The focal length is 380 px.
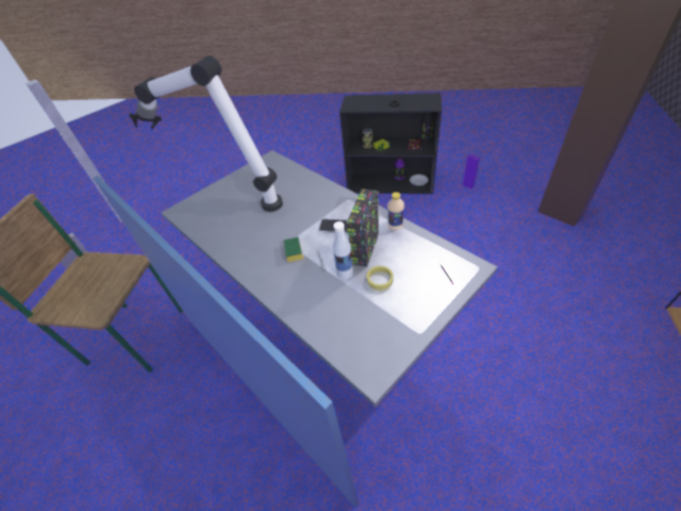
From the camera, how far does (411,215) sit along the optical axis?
2.642 m

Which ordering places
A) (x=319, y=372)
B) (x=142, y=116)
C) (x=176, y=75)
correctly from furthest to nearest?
(x=319, y=372) > (x=142, y=116) > (x=176, y=75)

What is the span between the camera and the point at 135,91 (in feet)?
4.627

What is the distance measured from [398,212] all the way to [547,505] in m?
1.254

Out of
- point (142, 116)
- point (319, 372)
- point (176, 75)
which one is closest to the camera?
point (176, 75)

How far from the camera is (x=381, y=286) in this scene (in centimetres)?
128.2

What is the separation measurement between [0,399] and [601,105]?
136.20 inches

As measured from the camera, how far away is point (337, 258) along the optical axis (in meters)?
1.274

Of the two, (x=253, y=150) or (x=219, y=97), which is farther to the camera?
(x=253, y=150)

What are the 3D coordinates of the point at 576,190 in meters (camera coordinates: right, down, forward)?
(1.426, -0.396, 2.274)

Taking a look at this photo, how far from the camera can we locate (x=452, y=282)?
50.38 inches

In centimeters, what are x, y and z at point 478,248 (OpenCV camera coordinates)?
(86.9, -4.4, 237.0)

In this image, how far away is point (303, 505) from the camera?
4.948 feet

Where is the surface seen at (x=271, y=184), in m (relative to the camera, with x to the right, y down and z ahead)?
(-0.286, -0.295, 1.568)

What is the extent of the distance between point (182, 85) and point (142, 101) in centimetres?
21.6

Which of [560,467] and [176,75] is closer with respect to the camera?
[176,75]

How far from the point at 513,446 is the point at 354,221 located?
119.3 cm

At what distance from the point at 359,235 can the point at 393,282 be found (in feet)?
0.677

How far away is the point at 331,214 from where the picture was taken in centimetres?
159.8

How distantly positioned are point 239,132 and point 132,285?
949 millimetres

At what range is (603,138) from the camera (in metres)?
2.011

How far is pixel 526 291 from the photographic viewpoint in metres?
2.116
